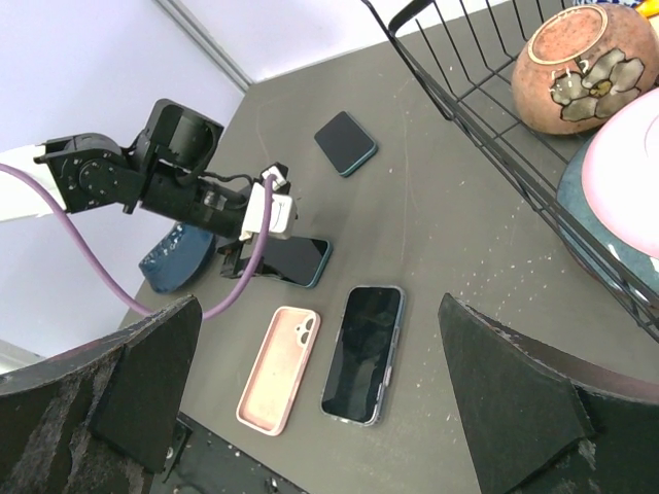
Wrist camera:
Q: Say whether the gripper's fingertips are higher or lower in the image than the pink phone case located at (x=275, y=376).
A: higher
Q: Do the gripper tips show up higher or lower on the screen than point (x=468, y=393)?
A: higher
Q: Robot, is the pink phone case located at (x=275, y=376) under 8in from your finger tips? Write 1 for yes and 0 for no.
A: 0
